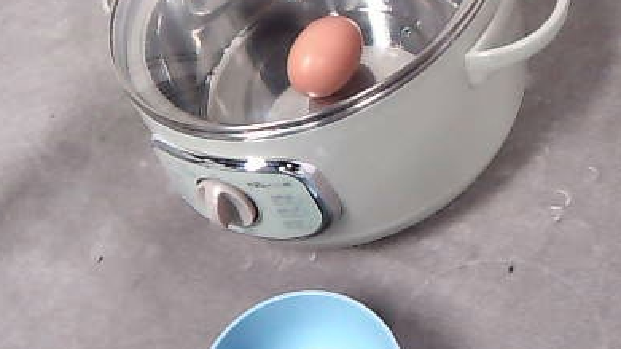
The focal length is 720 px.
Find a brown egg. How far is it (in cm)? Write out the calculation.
Location: (325, 51)
Endpoints: (324, 16), (324, 96)
Size in the image = 96 − 16 = 80 px
Actual size ≈ 5.1 cm
Depth = focal length × actual size / size in the image = 720 × 5.1 / 80 = 45.9 cm
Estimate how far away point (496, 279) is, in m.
0.431
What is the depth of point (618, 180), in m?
0.435
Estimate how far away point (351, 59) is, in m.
0.459
